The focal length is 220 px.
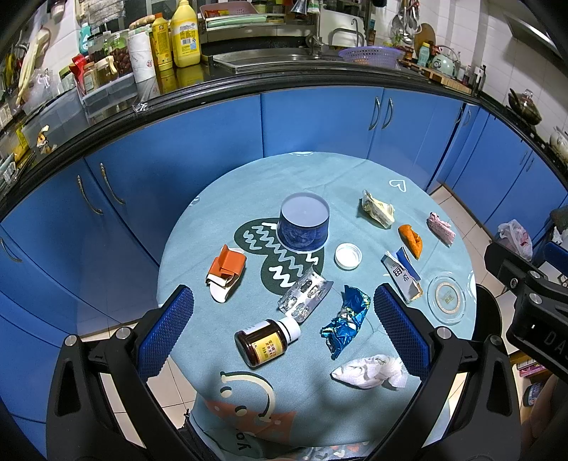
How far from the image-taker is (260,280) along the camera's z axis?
0.985 ft

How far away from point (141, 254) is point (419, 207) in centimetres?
70.6

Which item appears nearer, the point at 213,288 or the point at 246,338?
the point at 246,338

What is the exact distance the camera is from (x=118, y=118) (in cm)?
27.2

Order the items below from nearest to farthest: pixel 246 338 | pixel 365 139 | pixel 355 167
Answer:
pixel 246 338
pixel 355 167
pixel 365 139

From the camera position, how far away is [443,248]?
328mm

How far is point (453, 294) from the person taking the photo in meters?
0.270

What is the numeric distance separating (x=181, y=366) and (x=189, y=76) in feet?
1.886

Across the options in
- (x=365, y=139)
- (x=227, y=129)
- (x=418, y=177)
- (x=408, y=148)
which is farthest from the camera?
(x=418, y=177)

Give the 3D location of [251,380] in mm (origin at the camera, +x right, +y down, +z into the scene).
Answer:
(-37, 181, 212)

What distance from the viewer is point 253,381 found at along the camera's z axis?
21.2 centimetres

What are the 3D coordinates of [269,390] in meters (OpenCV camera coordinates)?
(-0.016, 0.190, 0.205)

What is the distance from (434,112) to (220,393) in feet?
3.573

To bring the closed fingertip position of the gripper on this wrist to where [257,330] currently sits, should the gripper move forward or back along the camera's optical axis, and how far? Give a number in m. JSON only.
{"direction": "forward", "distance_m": 0.083}

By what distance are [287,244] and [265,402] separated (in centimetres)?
22.5

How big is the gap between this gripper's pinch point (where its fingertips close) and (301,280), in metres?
0.166

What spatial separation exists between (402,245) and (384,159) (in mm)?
534

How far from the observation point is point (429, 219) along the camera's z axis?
356 mm

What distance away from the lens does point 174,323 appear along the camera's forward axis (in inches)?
3.38

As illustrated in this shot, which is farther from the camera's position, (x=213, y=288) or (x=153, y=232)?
(x=153, y=232)

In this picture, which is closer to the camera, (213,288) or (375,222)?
(213,288)

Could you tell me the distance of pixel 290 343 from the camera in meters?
0.243

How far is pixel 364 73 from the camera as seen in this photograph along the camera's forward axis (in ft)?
1.449

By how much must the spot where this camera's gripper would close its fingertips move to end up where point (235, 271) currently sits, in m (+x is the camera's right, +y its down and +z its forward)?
(-0.062, 0.021, 0.145)

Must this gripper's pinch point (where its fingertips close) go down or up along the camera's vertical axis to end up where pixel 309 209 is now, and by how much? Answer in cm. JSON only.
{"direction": "up", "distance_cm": 6.3}

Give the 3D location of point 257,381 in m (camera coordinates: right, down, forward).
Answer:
(-0.031, 0.181, 0.212)

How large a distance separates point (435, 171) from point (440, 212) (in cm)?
98.5
